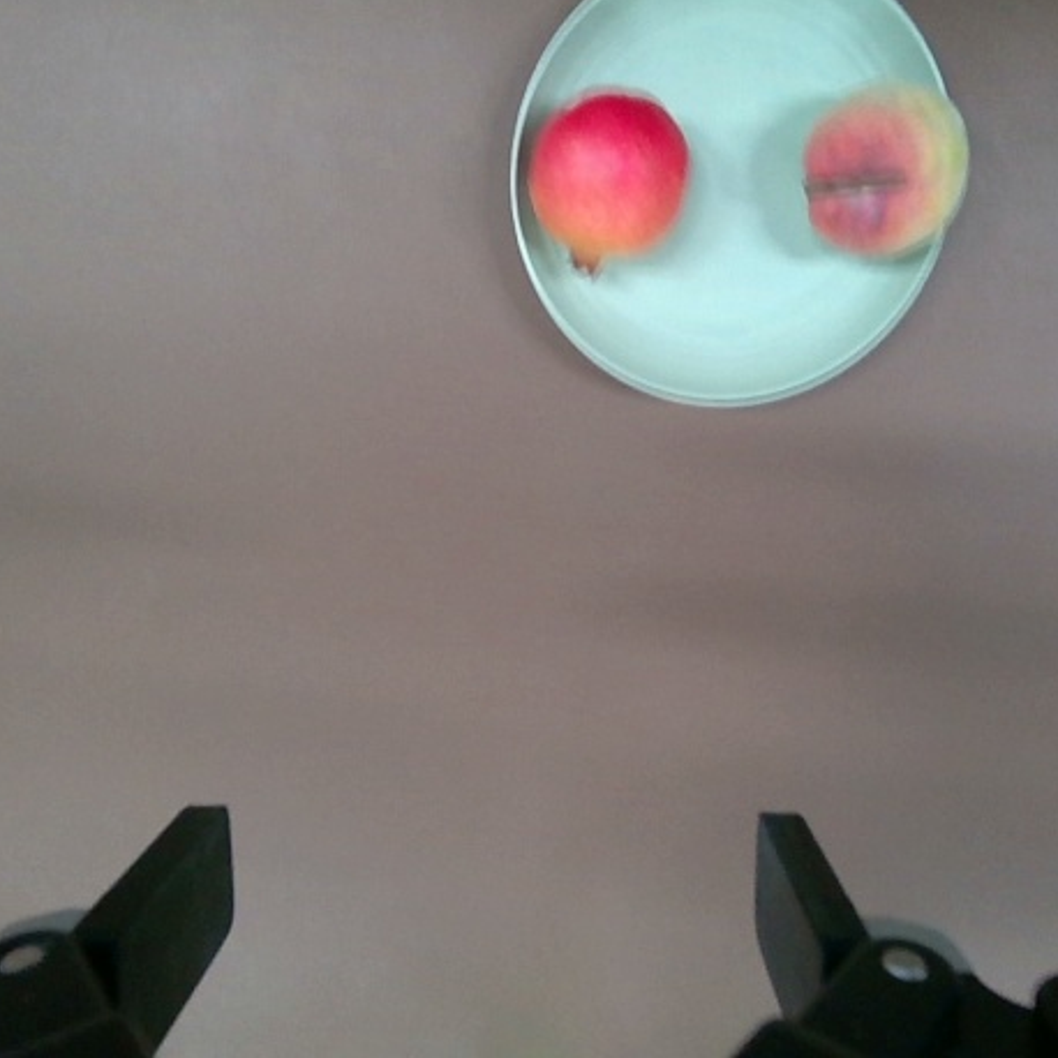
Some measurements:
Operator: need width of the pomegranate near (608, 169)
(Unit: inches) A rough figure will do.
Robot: 3 inches
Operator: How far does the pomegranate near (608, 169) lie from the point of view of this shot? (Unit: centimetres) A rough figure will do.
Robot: 41 centimetres
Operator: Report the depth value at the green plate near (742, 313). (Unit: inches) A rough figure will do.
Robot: 19 inches
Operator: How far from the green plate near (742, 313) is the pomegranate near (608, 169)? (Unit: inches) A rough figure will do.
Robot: 5 inches
